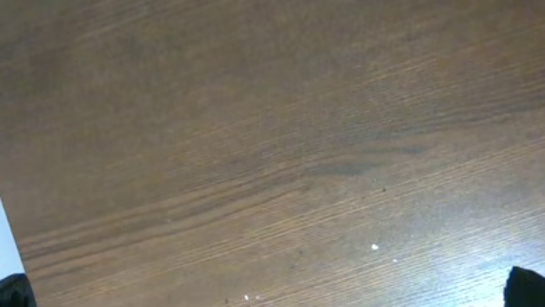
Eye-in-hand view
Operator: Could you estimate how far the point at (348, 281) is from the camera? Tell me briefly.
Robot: Estimated at 14.2 in.
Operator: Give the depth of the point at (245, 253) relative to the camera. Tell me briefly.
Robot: It's about 14.2 in away.
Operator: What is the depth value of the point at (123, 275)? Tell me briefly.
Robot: 14.2 in from the camera.
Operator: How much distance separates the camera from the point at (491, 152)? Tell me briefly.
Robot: The depth is 14.4 in.
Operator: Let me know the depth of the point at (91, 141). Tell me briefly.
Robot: That's 14.3 in.
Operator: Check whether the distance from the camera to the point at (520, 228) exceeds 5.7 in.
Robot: Yes.
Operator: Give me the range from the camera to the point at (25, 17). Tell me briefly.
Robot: It's about 14.5 in away.
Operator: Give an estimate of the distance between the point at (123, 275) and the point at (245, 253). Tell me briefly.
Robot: approx 3.9 in
